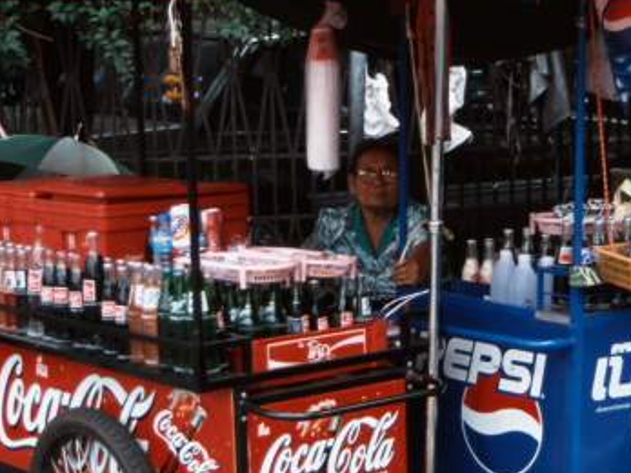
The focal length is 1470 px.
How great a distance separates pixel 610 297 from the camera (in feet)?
15.7

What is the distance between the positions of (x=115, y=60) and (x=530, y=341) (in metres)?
3.65

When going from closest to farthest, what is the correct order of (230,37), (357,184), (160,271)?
(160,271)
(357,184)
(230,37)

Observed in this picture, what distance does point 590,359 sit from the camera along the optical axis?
15.4 ft

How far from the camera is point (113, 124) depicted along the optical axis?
7.70 meters

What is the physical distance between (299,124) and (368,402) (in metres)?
3.45

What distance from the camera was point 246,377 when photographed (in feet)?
14.3

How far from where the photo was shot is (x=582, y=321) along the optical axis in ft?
15.3

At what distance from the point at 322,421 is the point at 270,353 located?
0.29 meters

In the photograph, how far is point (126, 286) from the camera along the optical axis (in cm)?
473

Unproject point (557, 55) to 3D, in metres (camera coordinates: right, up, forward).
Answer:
(0.91, 0.68, 5.50)

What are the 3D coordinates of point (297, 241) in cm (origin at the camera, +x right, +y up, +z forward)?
(-10, -2, 793)

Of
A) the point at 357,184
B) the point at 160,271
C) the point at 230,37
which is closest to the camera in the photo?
the point at 160,271

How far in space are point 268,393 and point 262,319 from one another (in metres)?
0.27

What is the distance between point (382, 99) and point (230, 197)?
7.55ft

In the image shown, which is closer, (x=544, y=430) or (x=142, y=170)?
(x=544, y=430)

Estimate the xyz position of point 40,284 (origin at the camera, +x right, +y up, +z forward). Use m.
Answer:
(-0.92, -0.16, 5.05)

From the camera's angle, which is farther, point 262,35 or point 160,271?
point 262,35

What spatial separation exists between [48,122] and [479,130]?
7.89ft

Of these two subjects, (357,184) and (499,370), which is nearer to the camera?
(499,370)

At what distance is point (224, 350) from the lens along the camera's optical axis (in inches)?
175

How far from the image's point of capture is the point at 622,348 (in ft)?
15.6

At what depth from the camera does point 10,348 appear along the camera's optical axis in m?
5.43
